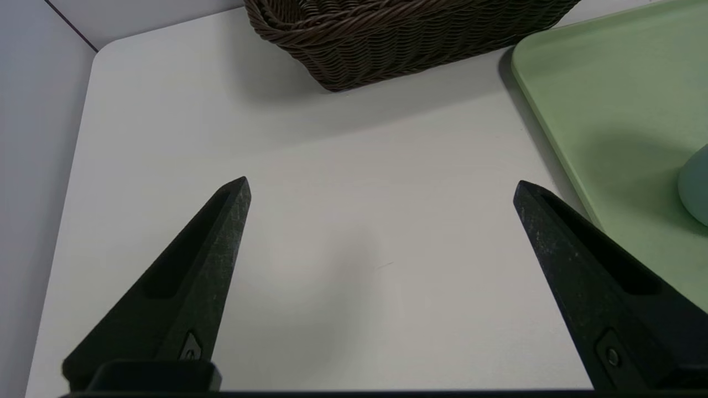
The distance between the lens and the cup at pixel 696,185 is 228 mm.
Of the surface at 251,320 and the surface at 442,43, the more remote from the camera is the surface at 442,43.
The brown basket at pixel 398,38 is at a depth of 276 mm.
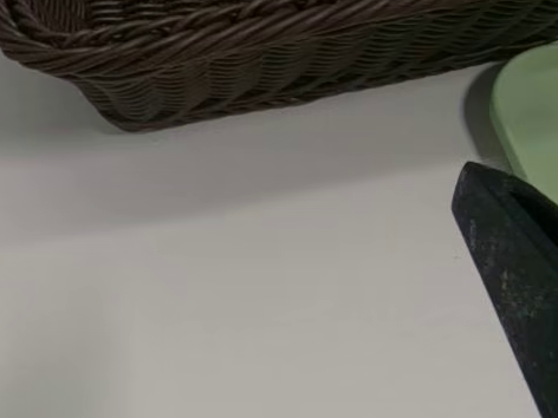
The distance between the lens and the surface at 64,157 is 348 mm.
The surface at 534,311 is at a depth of 111 mm.
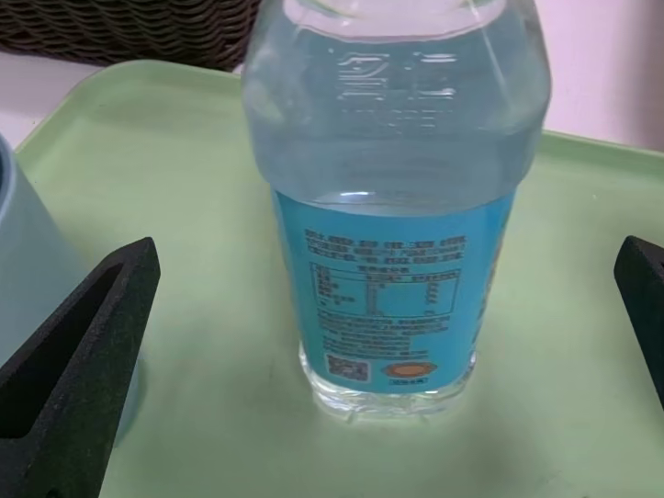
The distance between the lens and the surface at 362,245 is 126 mm.
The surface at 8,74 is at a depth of 348 mm.
